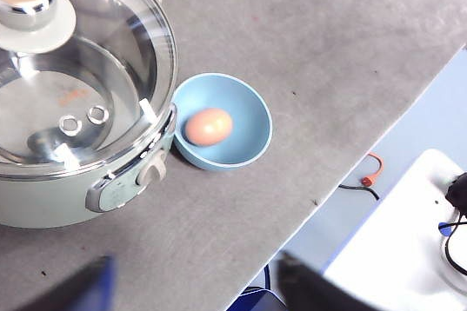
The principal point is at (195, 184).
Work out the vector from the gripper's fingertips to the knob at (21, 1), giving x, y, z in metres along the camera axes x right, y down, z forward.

[-0.121, -0.155, 0.145]

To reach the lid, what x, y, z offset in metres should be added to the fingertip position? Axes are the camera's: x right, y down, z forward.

[-0.162, -0.140, 0.294]

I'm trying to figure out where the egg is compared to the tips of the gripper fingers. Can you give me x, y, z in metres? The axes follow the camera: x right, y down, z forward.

[0.018, -0.094, 0.317]

